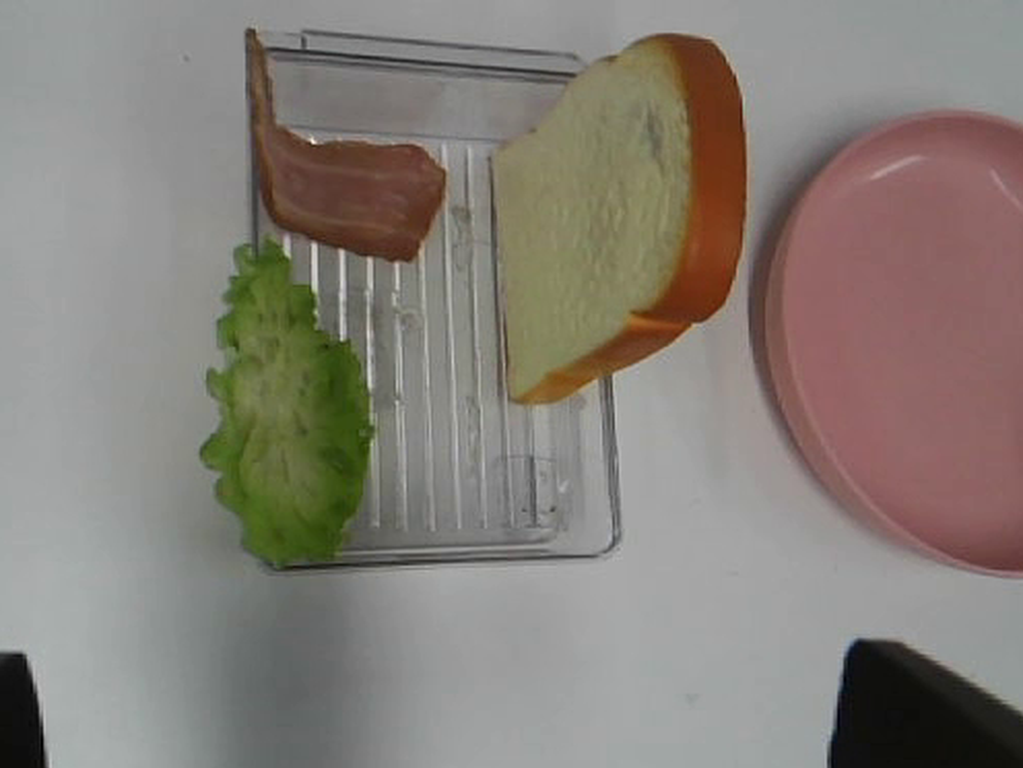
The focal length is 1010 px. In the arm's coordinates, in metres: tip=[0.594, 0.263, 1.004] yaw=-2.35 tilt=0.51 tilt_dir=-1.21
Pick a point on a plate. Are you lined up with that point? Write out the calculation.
Plate: pixel (933, 288)
Spot straight below the gripper: (252, 599)
Offset right in the image ~ 0.304 m
Offset up in the image ~ 0.144 m
Image right, in the arm's axes = (cos(yaw), sin(yaw)) = (cos(-2.35), sin(-2.35)) = (-0.703, -0.711)
Image up, in the arm's axes = (-sin(yaw), cos(yaw)) = (0.711, -0.703)
Move = offset right * image right + offset up * image up = 0.304 * (-0.703, -0.711) + 0.144 * (0.711, -0.703) = (-0.111, -0.317) m
Target = tip + move = (0.594, 0.263) + (-0.111, -0.317) = (0.483, -0.054) m
Length of the move = sqrt((-0.111)**2 + (-0.317)**2) = 0.336 m
Lined up (within 0.02 m)? 0.336 >= 0.02, so no
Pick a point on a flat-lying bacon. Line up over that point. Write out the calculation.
Flat-lying bacon: pixel (366, 197)
Spot straight below the gripper: (252, 599)
Offset right in the image ~ 0.039 m
Offset up in the image ~ 0.161 m
Image right, in the arm's axes = (cos(yaw), sin(yaw)) = (cos(-2.35), sin(-2.35)) = (-0.703, -0.711)
Image up, in the arm's axes = (-sin(yaw), cos(yaw)) = (0.711, -0.703)
Move = offset right * image right + offset up * image up = 0.039 * (-0.703, -0.711) + 0.161 * (0.711, -0.703) = (0.087, -0.141) m
Target = tip + move = (0.594, 0.263) + (0.087, -0.141) = (0.681, 0.122) m
Length of the move = sqrt(0.087**2 + (-0.141)**2) = 0.166 m
Lined up to begin with (within 0.02 m)? 0.166 >= 0.02, so no
